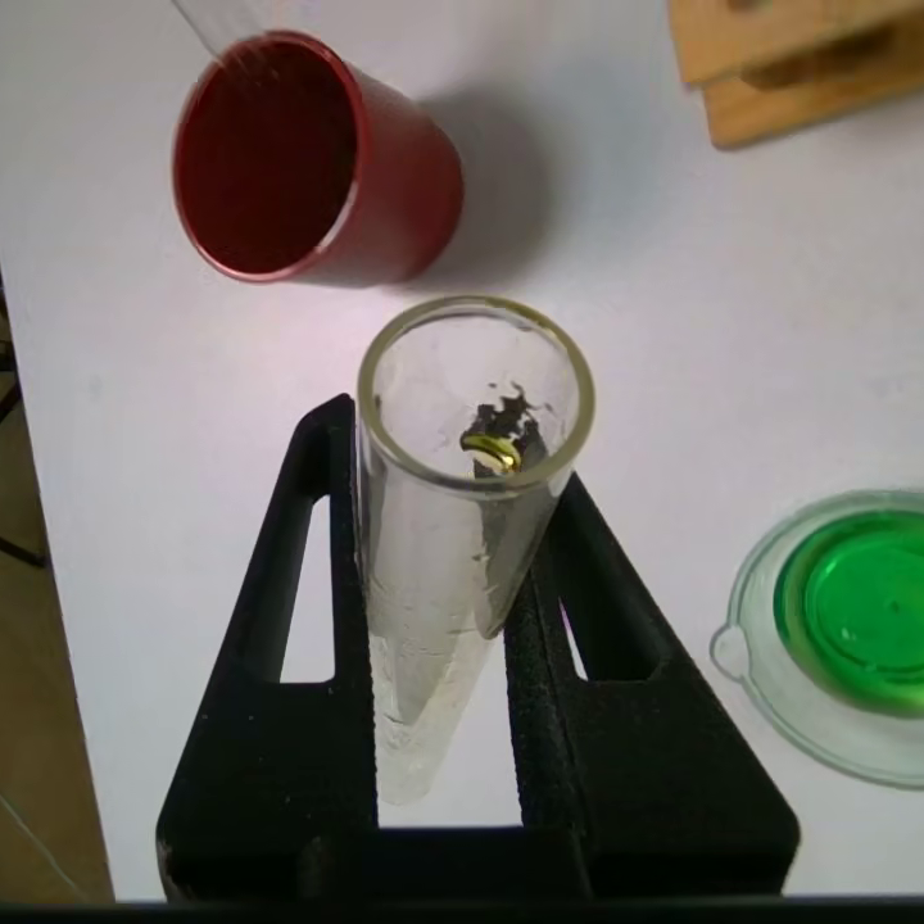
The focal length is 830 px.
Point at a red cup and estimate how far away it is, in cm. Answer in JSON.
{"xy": [318, 181], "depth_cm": 35.3}
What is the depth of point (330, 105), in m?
0.320
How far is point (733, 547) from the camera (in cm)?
29.9
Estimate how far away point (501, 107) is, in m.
0.327
